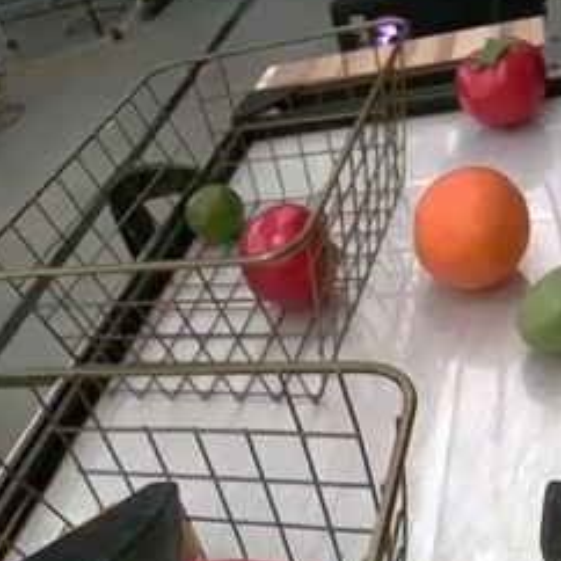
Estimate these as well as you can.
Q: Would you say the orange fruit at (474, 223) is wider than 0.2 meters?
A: nope
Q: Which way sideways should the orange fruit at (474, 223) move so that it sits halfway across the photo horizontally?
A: left
